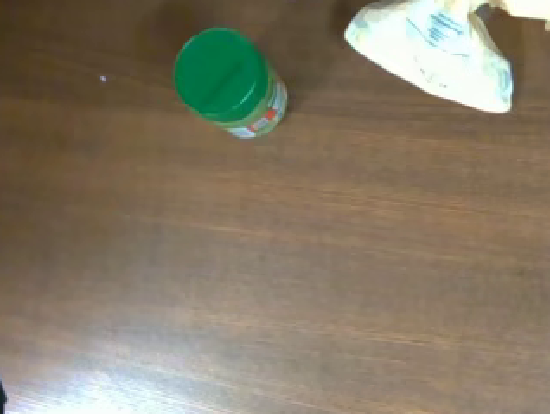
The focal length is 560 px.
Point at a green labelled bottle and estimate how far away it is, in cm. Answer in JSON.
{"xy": [230, 87], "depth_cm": 40.6}
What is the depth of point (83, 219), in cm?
50.6
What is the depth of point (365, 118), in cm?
47.3
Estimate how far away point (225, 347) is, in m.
0.472
